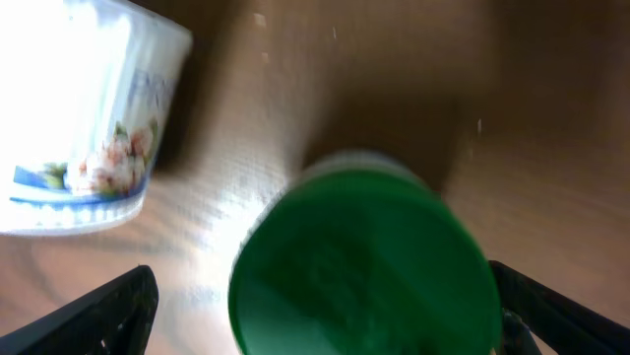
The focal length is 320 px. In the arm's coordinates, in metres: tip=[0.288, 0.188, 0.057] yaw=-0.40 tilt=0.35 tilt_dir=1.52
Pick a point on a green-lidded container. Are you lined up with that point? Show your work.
Green-lidded container: at (364, 261)
Going straight down, the gripper lands at: (311, 293)
Gap right in the picture ~ 0.015 m
Gap up in the picture ~ 0.016 m
Picture right, in the arm's axes = (cos(yaw), sin(yaw)) = (cos(-0.40), sin(-0.40)) = (0.921, -0.389)
Picture up, in the arm's axes = (-sin(yaw), cos(yaw)) = (0.389, 0.921)
Move = gap right * picture right + gap up * picture up = 0.015 * (0.921, -0.389) + 0.016 * (0.389, 0.921) = (0.020, 0.009) m
New position = tip + move = (0.288, 0.188) + (0.020, 0.009) = (0.308, 0.197) m
Distance to move = sqrt(0.020**2 + 0.009**2) = 0.022 m
Lined up (within 0.02 m)? 0.022 >= 0.02, so no
